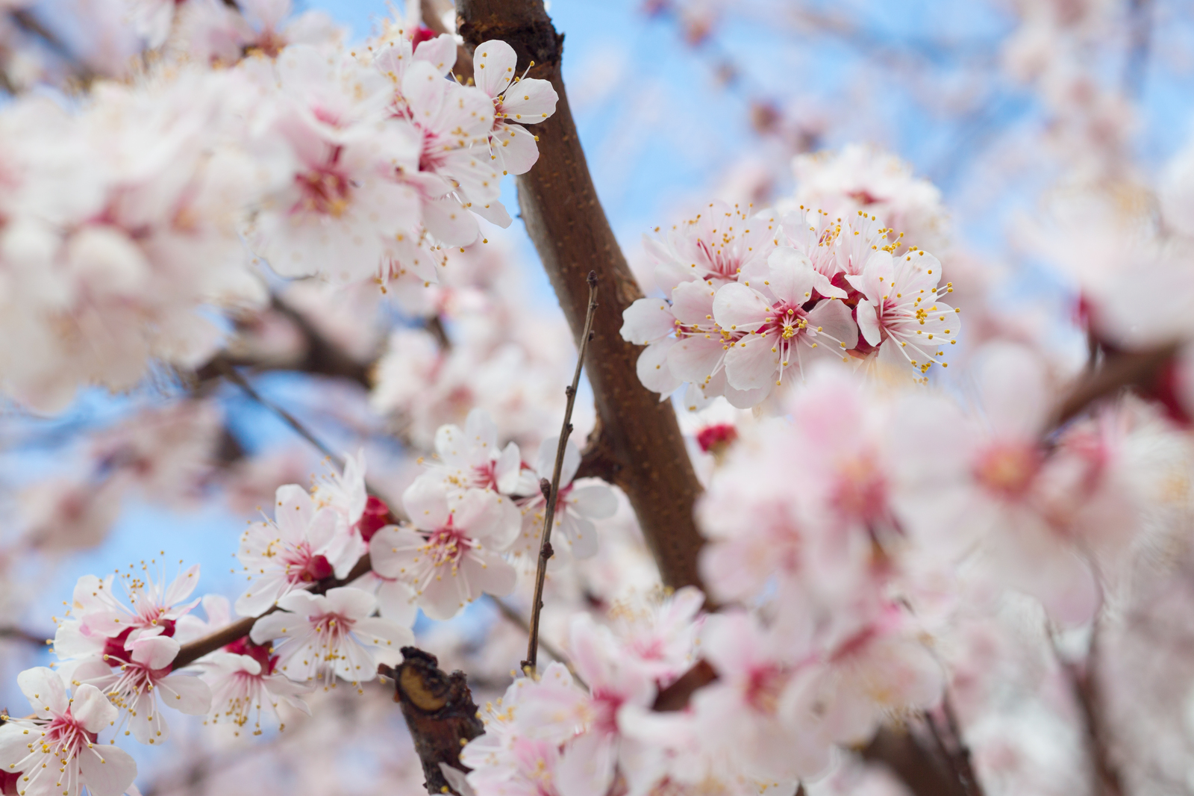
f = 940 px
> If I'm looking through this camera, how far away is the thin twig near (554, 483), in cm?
21.9
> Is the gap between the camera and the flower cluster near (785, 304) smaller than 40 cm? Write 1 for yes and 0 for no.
1
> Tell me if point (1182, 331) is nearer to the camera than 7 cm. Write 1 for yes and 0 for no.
0
